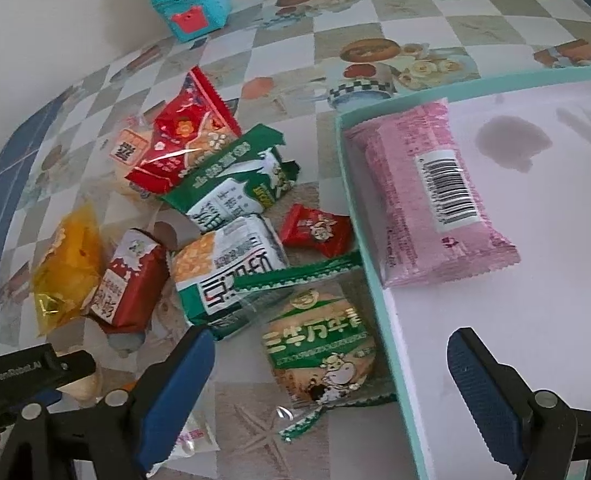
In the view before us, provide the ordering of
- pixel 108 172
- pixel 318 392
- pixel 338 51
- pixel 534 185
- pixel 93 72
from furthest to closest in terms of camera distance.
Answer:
1. pixel 93 72
2. pixel 108 172
3. pixel 338 51
4. pixel 534 185
5. pixel 318 392

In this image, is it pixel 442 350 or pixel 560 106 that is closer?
pixel 442 350

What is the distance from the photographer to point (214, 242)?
7.34 inches

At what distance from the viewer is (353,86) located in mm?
240

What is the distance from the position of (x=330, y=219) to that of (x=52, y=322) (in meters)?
0.205

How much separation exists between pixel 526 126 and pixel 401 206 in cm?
12.9

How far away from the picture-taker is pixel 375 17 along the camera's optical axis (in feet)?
0.909

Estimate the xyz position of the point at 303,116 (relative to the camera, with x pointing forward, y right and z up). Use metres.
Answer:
(0.241, 0.005, 0.094)

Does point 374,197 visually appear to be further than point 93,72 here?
No

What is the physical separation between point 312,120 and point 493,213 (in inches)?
5.66

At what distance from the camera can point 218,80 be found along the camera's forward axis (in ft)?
0.983

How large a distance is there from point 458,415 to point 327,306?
86 mm

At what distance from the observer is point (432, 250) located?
0.456ft

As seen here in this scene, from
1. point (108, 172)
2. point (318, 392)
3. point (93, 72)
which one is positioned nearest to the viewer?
point (318, 392)

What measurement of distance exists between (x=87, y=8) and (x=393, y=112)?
50.7 cm

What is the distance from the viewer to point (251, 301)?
0.165m

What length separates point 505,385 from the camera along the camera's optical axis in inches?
2.62

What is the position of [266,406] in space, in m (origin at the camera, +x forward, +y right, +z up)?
(0.165, -0.017, -0.090)

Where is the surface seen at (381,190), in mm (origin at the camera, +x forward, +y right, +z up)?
(159, 42, 24)

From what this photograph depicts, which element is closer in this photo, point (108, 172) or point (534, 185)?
point (534, 185)

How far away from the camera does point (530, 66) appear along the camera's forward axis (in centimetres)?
19.8

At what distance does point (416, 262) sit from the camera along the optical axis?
0.144 meters

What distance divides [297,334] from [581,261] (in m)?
0.161
